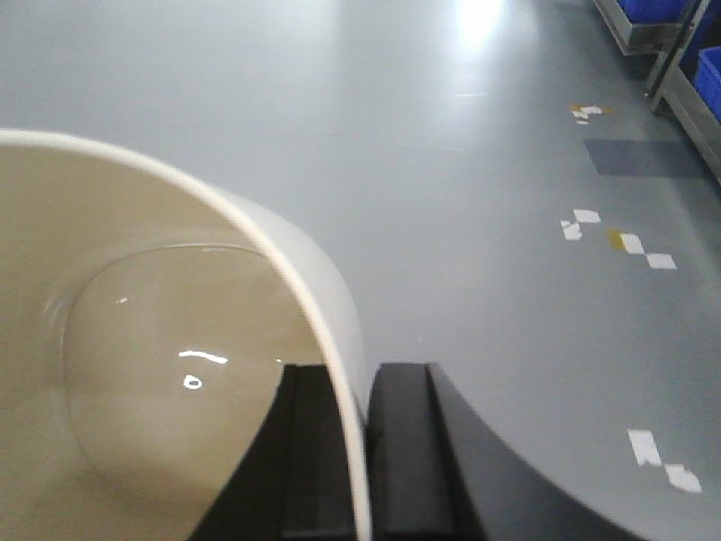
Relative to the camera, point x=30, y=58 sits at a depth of 7 feet.
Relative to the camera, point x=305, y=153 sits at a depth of 6 feet.
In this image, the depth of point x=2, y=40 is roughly 7 feet.
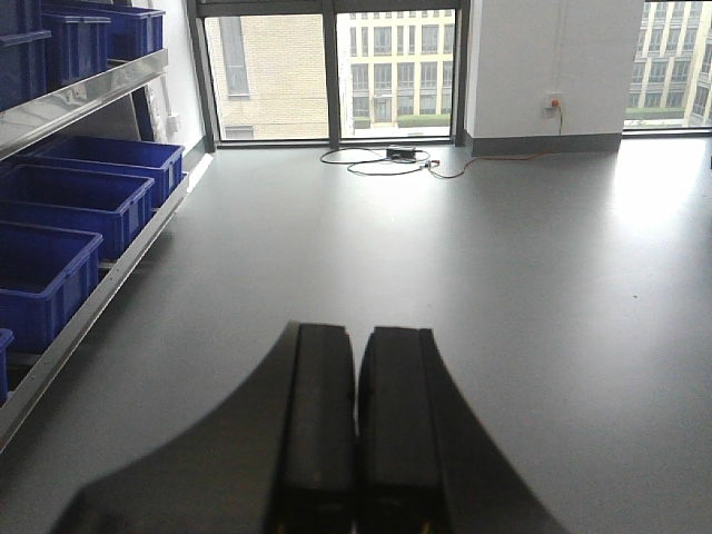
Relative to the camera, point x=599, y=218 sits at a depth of 8 feet.
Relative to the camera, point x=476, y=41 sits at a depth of 10 feet.
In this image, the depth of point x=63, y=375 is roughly 5 feet.
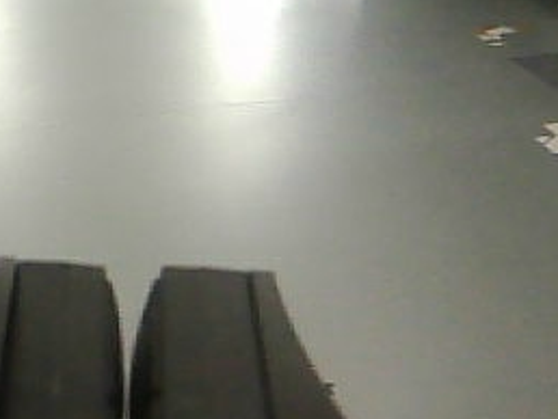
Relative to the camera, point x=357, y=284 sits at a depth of 6 feet.
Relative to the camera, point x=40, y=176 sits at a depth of 7 feet.
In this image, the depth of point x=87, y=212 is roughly 6 feet.
